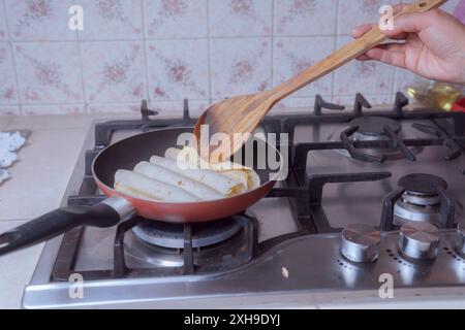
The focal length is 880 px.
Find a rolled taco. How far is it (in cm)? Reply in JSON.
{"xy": [202, 175], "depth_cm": 111.6}
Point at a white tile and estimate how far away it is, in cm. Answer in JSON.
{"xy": [49, 72], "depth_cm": 146.4}
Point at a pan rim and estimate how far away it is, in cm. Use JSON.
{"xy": [189, 202], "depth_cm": 100.1}
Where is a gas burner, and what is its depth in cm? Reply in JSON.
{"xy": [205, 244], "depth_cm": 104.2}
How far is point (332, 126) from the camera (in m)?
1.41
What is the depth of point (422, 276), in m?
0.98
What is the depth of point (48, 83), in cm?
147.1
